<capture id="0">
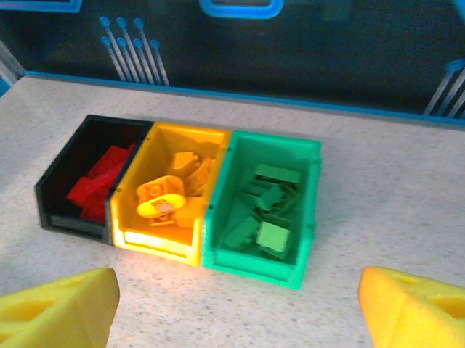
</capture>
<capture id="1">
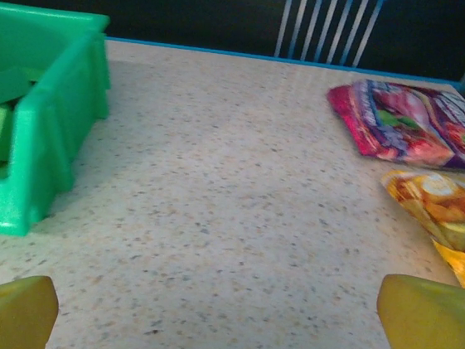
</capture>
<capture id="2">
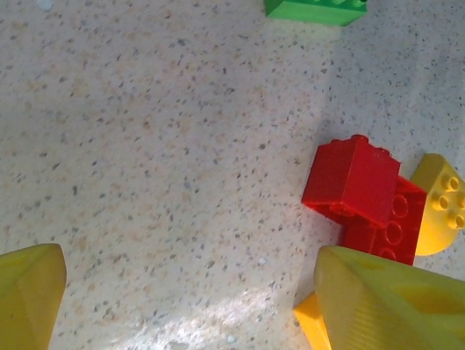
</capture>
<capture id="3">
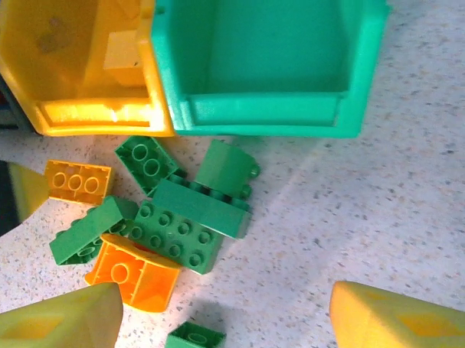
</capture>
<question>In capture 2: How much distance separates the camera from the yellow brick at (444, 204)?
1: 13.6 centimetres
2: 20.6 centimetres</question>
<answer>2</answer>
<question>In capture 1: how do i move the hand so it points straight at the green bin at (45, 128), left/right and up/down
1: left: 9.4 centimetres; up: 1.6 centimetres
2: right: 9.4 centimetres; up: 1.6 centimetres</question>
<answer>1</answer>
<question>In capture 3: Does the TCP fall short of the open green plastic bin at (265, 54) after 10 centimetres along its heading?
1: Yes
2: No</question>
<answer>1</answer>
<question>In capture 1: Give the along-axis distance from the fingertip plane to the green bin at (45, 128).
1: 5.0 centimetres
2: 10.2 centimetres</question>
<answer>2</answer>
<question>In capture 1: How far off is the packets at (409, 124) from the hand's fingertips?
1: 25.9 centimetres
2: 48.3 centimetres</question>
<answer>1</answer>
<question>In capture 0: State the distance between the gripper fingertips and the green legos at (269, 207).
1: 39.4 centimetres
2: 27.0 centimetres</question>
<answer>2</answer>
